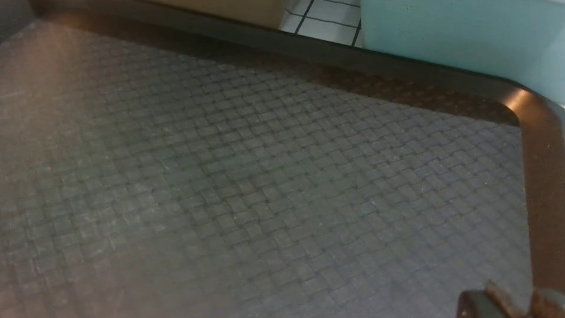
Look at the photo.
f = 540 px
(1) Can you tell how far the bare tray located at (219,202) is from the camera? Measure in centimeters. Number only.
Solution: 29.1
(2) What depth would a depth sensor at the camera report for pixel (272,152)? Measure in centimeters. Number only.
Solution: 32.3
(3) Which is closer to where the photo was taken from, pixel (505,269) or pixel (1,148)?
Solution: pixel (505,269)
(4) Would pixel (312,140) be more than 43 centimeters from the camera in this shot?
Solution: No.
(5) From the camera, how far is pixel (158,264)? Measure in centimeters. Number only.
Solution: 26.0
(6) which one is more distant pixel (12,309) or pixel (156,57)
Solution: pixel (156,57)
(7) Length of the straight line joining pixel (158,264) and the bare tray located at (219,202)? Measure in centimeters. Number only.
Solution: 4.9
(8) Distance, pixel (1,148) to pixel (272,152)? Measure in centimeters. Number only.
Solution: 15.2
